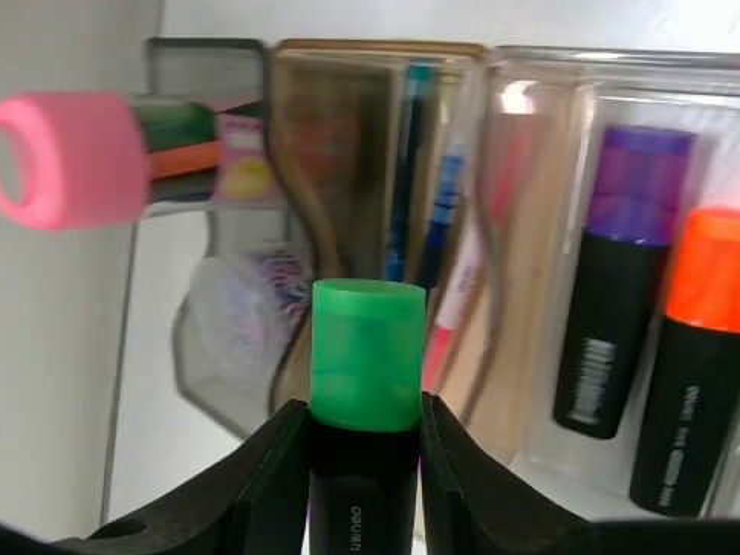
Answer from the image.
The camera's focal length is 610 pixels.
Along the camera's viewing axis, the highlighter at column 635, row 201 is 179 mm out.
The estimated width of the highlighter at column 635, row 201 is 26 mm.
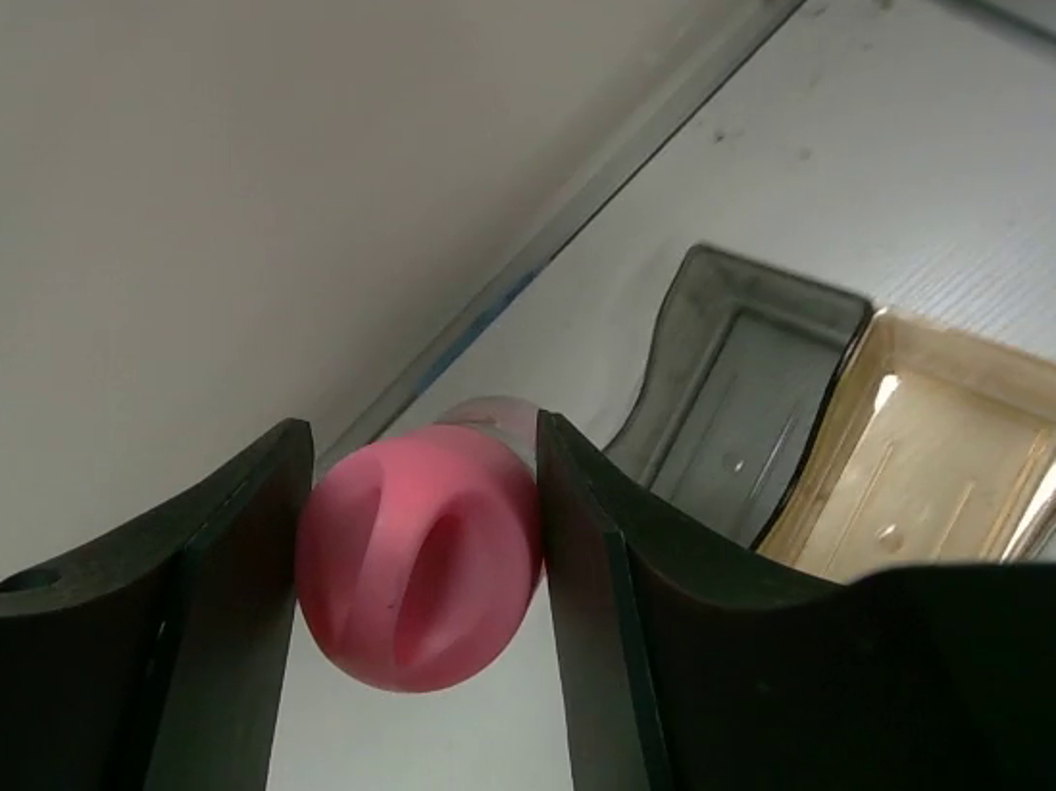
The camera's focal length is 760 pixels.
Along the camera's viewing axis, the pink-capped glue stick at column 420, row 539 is 112 mm out.
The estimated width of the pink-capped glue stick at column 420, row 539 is 39 mm.
